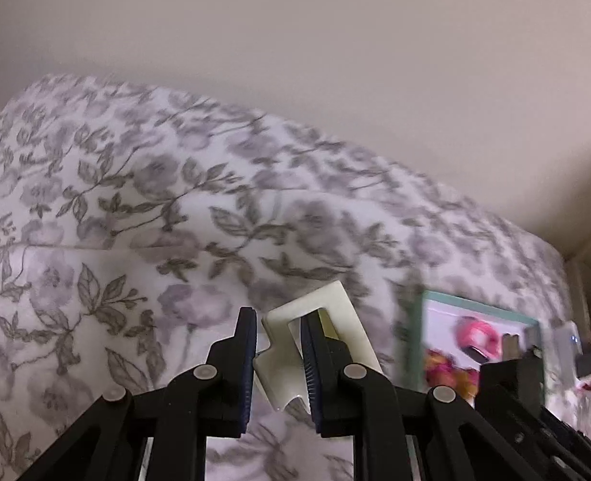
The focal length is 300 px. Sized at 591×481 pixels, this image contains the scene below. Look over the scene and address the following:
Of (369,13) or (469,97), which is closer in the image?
(369,13)

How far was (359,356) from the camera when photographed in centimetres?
10.7

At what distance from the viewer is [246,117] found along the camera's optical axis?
0.434 meters

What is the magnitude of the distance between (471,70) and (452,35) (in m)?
0.060

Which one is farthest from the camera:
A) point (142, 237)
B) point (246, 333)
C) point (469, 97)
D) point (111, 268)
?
point (469, 97)

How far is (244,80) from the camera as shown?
16.82 inches

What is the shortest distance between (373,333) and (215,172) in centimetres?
26.4

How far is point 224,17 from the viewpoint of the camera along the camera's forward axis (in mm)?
357

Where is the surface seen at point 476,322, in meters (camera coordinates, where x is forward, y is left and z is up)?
(0.300, -0.221, -0.098)

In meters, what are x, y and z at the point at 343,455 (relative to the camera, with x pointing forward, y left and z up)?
(0.210, -0.046, -0.191)

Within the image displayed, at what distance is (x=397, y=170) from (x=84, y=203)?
0.447m

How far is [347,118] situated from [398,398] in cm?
44.0

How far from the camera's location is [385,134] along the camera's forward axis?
0.438 metres

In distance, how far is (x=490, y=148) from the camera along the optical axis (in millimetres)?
402

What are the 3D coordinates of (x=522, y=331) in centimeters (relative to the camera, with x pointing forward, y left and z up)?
(32.3, -33.6, -13.1)

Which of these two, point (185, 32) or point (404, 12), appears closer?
point (404, 12)

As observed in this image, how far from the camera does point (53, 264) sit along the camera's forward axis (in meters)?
0.232

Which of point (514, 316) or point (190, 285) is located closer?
point (190, 285)

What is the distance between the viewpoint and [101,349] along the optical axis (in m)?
0.211

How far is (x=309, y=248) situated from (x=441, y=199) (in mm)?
255

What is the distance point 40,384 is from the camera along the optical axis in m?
0.170

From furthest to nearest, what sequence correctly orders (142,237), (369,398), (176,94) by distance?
(176,94) > (142,237) > (369,398)

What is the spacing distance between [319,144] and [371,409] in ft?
1.357
